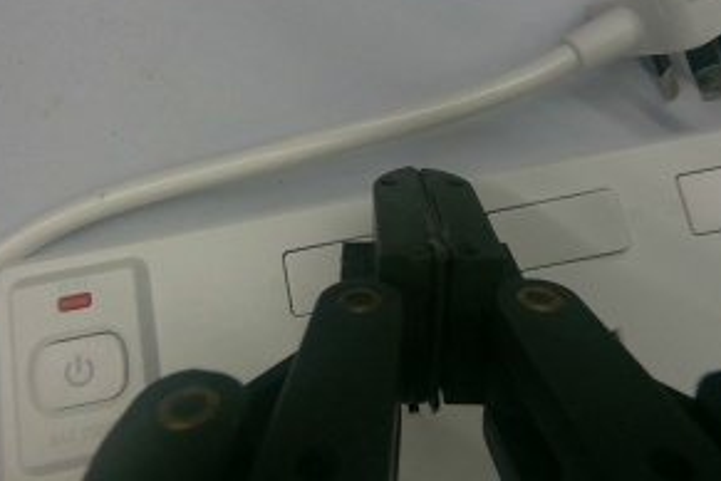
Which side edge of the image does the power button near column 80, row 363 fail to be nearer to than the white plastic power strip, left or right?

Right

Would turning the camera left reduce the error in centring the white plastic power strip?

No

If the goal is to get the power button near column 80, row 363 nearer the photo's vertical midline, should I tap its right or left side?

Left

